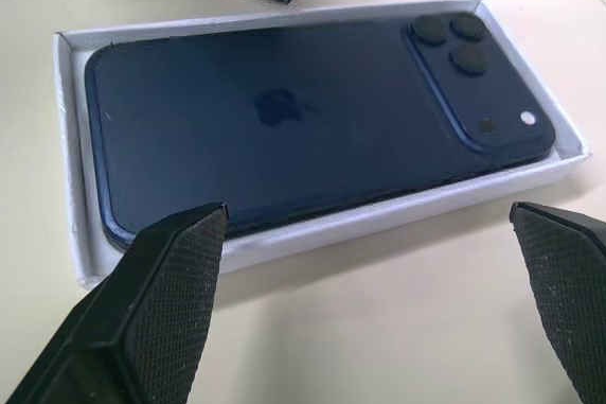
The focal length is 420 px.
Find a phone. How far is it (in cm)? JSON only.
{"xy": [302, 122], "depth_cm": 13.2}
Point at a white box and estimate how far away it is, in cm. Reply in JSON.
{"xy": [95, 257], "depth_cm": 11.8}
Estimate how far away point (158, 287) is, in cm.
6.5
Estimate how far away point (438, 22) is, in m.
0.17
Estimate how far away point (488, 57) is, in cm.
17.1
